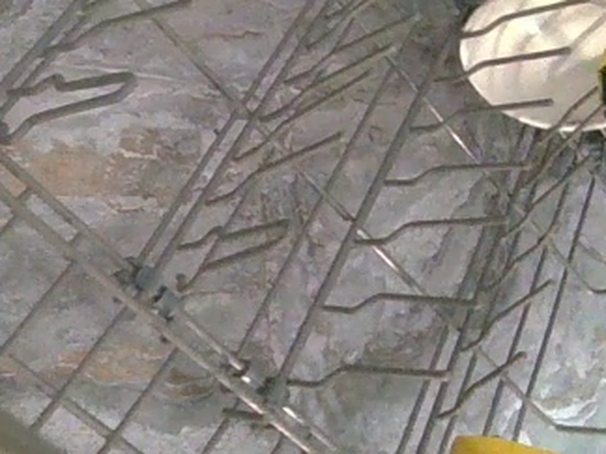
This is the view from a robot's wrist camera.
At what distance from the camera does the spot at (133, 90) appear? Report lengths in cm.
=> Its depth is about 37.5 centimeters.
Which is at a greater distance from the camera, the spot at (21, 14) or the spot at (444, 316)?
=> The spot at (444, 316) is farther.
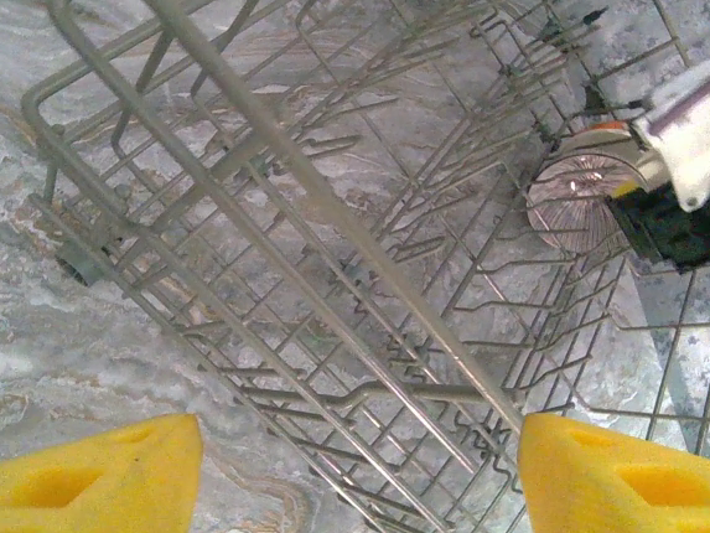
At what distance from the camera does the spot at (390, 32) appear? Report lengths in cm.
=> Its depth is about 47.0 centimeters.
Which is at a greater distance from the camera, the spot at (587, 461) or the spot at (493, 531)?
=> The spot at (493, 531) is farther.
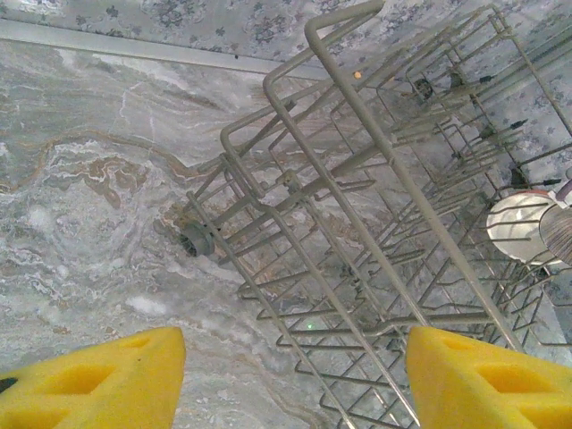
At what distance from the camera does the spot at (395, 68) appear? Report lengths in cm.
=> Its depth is about 59.2 centimeters.
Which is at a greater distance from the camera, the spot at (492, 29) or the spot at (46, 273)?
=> The spot at (492, 29) is farther.
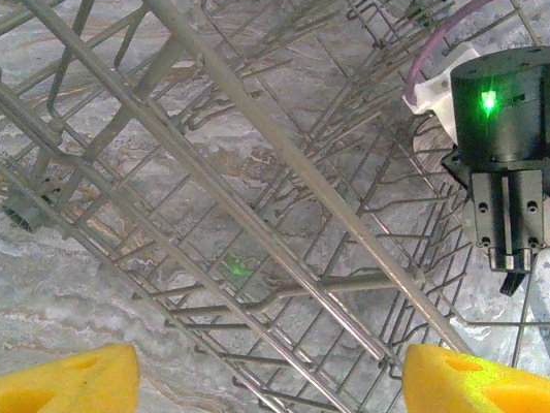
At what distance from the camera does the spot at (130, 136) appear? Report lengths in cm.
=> Its depth is about 33.3 centimeters.
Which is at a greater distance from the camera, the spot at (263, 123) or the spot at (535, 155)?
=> The spot at (535, 155) is farther.
